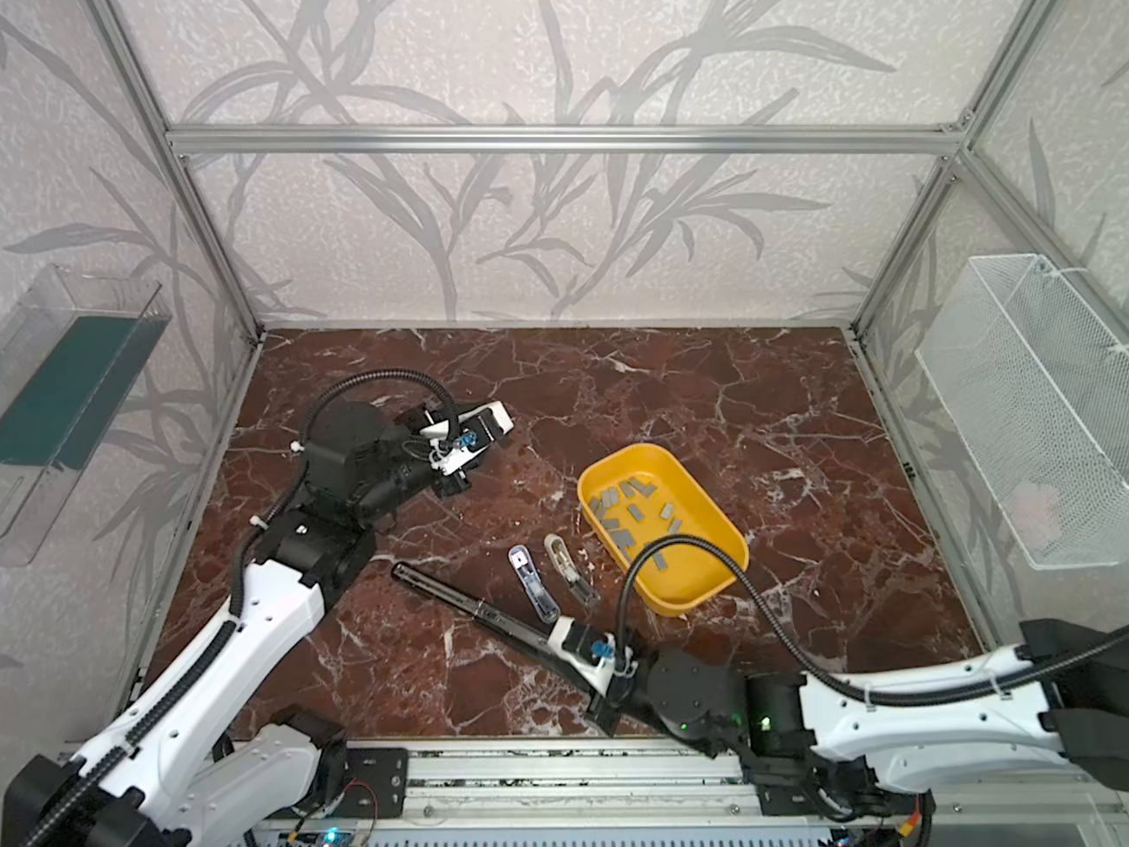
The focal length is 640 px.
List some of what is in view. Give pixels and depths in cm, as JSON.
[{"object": "white mini stapler", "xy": [567, 565], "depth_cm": 90.7}, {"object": "pink object in basket", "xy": [1037, 508], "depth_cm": 74.5}, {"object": "white wire mesh basket", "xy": [1113, 482], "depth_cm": 60.9}]
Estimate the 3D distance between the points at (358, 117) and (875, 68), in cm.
75.2
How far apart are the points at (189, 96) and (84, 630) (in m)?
0.740
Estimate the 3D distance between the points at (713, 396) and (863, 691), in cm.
64.7
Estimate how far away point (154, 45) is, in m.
0.868
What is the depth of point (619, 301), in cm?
125.1
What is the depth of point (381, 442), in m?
0.567
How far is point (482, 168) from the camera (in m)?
1.026
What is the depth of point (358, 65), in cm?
90.2
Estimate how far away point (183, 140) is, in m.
0.949
